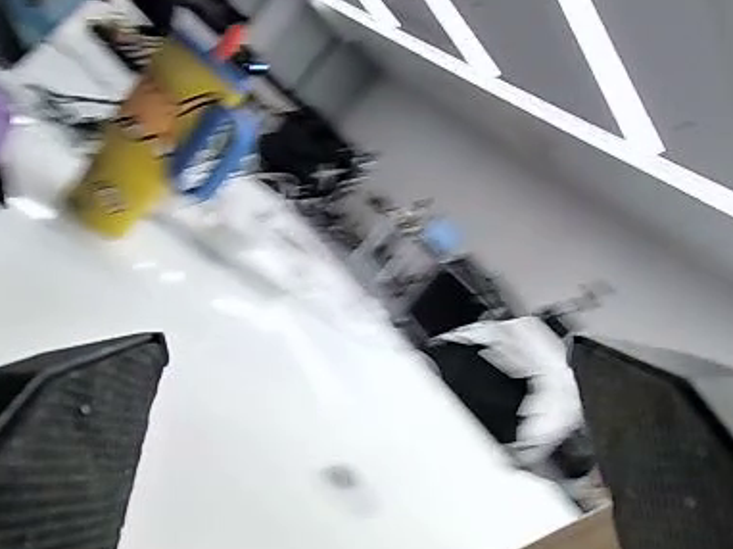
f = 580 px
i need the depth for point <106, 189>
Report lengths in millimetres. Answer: 554
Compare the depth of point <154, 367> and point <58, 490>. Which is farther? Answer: point <154, 367>
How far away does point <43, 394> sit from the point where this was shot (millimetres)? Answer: 63
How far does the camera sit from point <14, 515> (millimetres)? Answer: 58
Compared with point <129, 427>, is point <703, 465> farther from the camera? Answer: nope
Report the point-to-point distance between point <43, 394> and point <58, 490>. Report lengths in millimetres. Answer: 12
